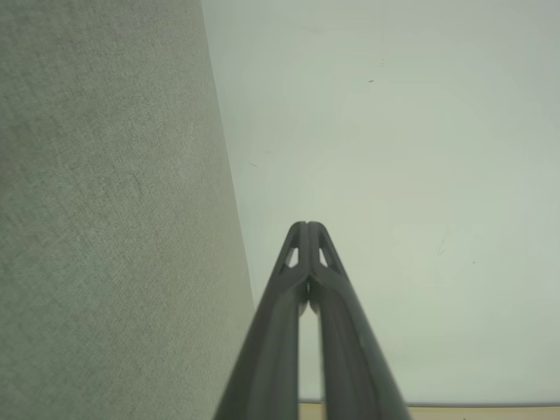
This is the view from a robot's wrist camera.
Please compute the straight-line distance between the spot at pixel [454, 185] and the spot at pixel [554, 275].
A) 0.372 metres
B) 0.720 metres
A
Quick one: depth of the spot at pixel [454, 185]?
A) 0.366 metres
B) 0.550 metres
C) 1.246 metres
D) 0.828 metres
B
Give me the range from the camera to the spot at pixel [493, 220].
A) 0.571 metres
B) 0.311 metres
A
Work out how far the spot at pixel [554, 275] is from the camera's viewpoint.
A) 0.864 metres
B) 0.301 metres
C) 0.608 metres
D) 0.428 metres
C
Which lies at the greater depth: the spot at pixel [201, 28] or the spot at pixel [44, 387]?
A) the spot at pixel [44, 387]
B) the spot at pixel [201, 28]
B
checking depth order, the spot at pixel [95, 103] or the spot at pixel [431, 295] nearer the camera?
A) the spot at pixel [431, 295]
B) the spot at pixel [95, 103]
B
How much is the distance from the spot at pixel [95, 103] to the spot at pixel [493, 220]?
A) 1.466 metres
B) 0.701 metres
B
